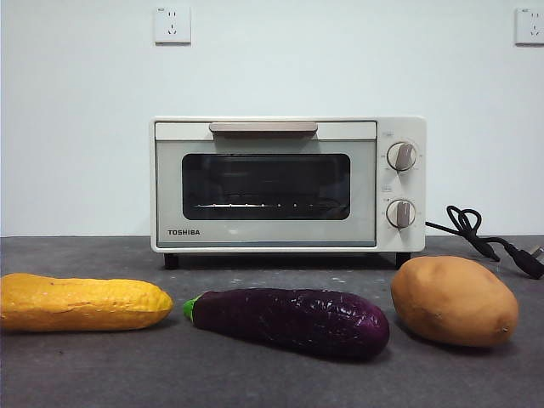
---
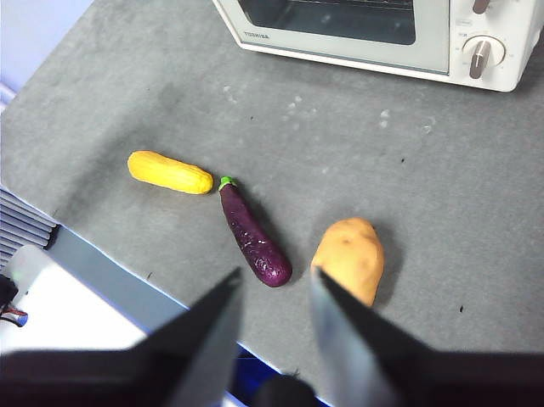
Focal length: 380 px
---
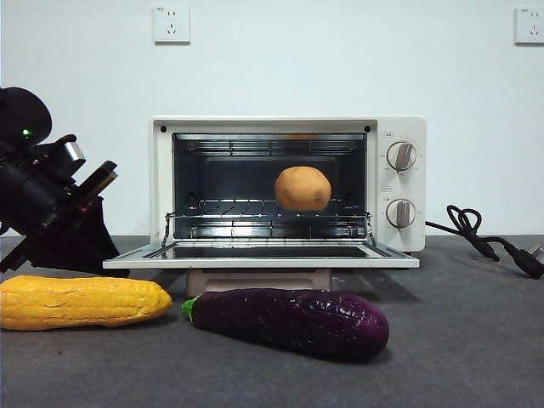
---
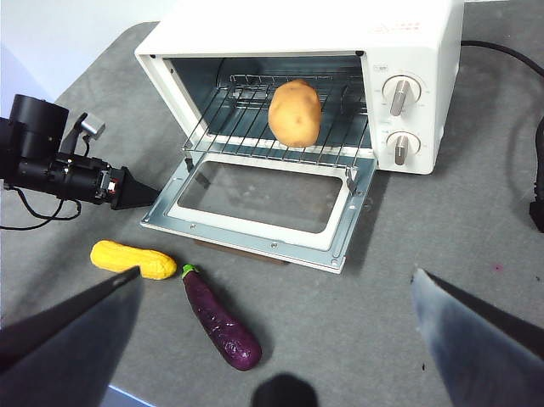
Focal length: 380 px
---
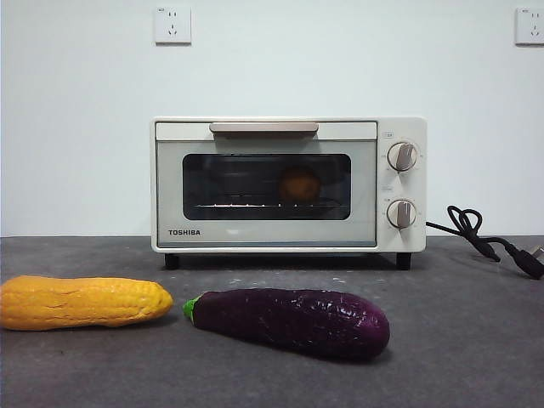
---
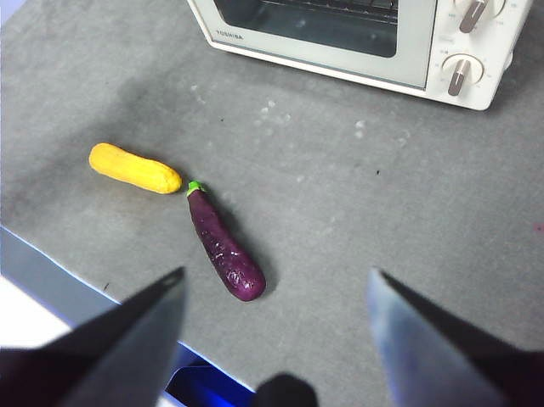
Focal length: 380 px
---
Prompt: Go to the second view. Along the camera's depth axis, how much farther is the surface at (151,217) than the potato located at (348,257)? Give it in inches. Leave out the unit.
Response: 6.9

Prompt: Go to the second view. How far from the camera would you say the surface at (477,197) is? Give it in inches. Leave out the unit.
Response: 14.9

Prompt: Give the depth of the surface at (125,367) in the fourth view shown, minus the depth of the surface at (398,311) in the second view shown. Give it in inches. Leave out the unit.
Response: 3.6

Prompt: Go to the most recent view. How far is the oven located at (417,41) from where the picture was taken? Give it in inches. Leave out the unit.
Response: 14.2

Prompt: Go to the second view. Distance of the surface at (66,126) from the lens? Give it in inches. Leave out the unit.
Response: 26.4

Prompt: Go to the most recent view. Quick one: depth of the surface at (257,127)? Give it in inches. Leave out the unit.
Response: 19.1

